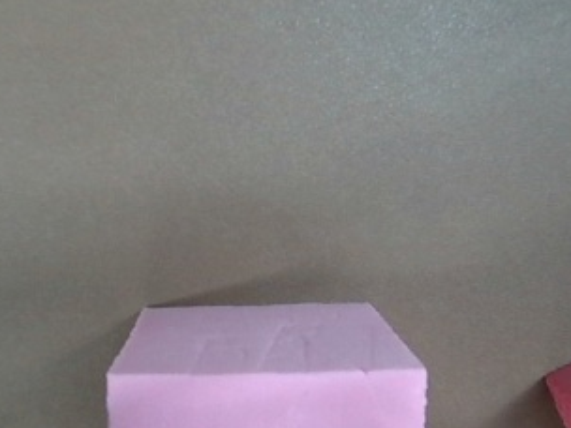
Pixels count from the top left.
[INFO] the surface at column 412, row 121 depth (from camera): 198 millimetres.
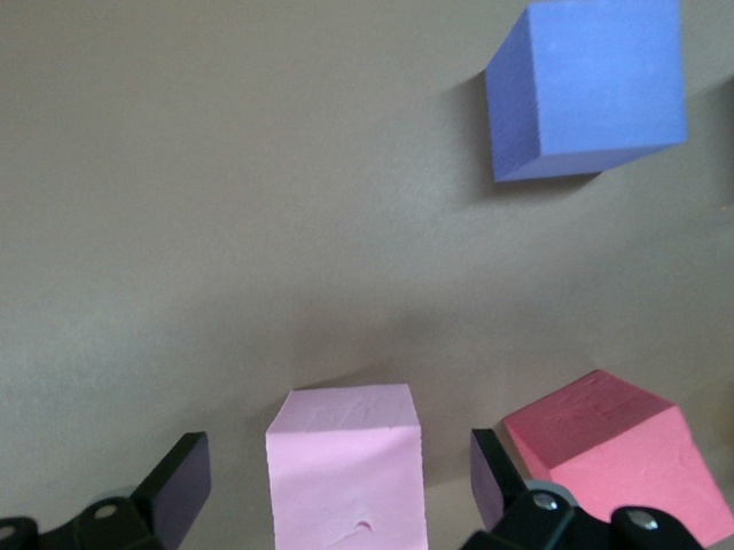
[INFO] the red foam cube near column 615, row 453 depth (from camera): 182 millimetres.
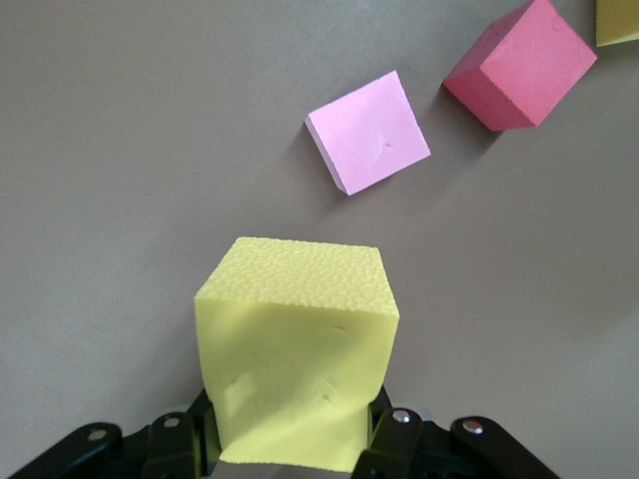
[INFO] the yellow block near column 300, row 350 depth (from camera): 118 millimetres.
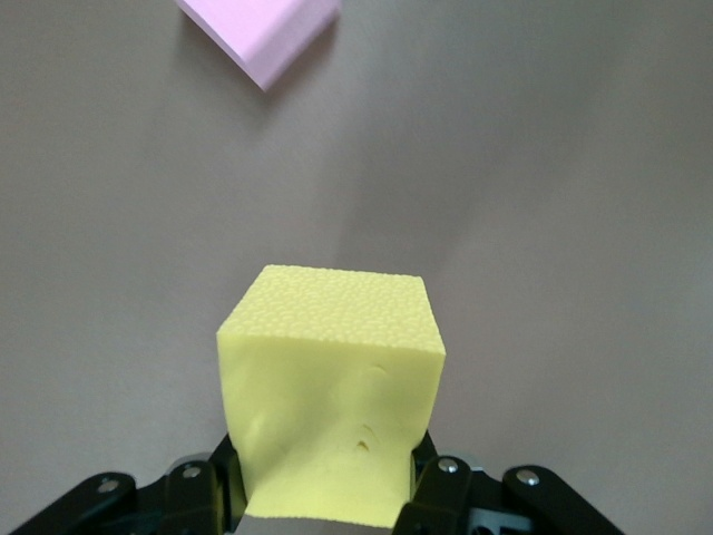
[INFO] the yellow block near column 330, row 380 depth (from camera): 117 millimetres.
